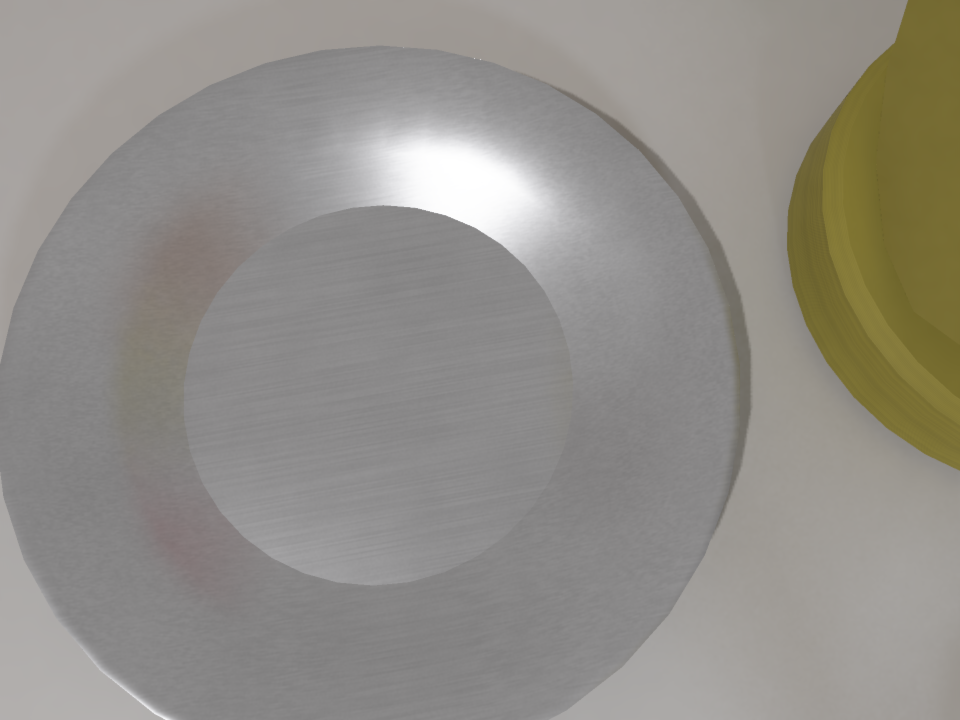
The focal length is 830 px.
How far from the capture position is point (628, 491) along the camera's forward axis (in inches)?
8.89

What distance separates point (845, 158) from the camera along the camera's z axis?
22.8 cm

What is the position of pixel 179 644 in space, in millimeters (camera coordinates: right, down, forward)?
(-77, 72, 211)

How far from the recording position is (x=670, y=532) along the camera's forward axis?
0.216 meters

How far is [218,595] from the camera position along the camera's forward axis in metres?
0.221

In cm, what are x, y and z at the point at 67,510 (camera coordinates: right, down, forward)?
(-10.9, 4.0, 21.8)

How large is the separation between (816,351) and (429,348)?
0.383 ft

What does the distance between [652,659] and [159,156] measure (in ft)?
0.659

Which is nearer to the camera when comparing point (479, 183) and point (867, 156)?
point (867, 156)

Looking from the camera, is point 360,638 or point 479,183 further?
point 479,183

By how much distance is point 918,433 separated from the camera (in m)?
0.230

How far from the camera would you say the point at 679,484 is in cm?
22.0

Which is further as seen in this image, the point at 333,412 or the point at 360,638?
the point at 333,412

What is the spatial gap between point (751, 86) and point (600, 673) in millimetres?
191

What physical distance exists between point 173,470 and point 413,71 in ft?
0.447

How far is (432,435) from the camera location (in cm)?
23.9

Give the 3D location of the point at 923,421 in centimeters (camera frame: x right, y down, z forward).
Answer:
(12.0, 1.7, 22.3)

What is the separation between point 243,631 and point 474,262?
123mm

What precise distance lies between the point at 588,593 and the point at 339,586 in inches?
2.67

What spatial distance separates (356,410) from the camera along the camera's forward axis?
240mm

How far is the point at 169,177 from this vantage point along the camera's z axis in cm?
24.4
